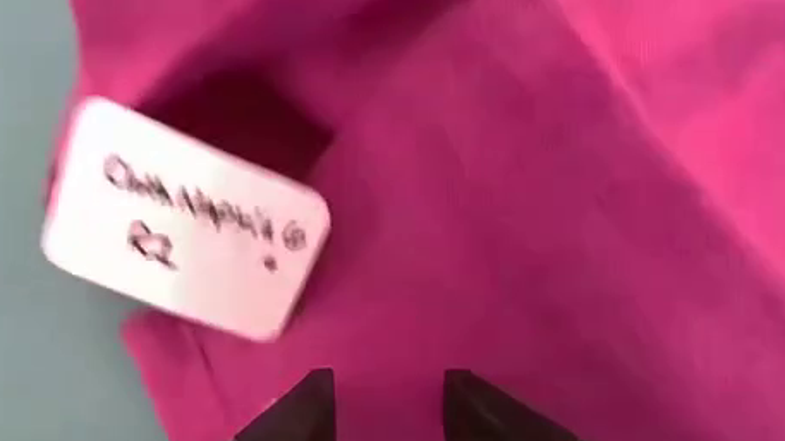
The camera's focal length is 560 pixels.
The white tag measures 3 cm across.
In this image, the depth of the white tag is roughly 11 cm.
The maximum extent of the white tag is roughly 5 cm.
